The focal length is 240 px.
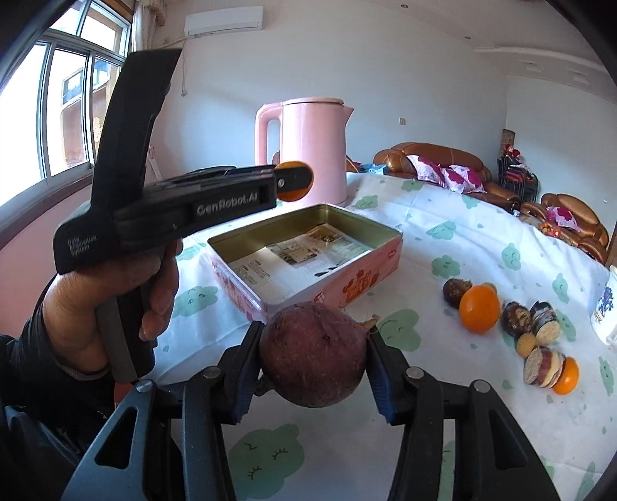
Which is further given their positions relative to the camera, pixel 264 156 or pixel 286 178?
pixel 264 156

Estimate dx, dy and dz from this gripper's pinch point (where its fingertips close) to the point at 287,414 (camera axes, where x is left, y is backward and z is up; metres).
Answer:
(0.018, -0.010, -0.066)

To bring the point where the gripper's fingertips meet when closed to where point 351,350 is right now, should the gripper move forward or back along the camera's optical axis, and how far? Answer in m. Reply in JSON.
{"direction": "back", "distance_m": 0.032}

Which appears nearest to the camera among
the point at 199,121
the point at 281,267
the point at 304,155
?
the point at 281,267

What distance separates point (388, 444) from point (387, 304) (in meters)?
0.143

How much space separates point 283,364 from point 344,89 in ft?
9.295

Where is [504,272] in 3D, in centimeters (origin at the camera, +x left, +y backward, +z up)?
(-29.3, -27.1, -1.1)

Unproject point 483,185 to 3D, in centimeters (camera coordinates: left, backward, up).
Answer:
(-239.8, -251.7, 110.8)

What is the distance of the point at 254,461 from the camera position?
108 mm

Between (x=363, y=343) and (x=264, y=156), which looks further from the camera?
(x=264, y=156)

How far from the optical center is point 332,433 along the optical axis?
0.418 ft

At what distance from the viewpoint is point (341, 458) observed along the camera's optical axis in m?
0.112

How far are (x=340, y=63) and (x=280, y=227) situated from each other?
2.702m

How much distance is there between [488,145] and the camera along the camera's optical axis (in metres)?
2.763

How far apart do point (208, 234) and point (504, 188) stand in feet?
12.485

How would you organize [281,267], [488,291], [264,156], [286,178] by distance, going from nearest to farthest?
[286,178] < [488,291] < [281,267] < [264,156]

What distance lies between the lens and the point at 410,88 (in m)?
2.166

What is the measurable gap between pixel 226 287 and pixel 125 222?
16.9 centimetres

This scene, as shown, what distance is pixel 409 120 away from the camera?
7.847ft

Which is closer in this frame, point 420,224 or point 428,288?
point 428,288

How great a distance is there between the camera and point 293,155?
41.8 centimetres

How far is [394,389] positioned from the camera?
69 millimetres

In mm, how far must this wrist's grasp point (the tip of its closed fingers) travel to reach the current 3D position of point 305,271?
157

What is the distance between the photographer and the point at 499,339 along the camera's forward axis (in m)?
0.179

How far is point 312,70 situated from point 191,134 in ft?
4.729

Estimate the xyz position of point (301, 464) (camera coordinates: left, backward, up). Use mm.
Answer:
(6, -108, -124)

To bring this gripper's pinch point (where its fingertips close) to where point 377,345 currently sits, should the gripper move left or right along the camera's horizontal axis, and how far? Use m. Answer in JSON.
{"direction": "right", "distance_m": 0.027}
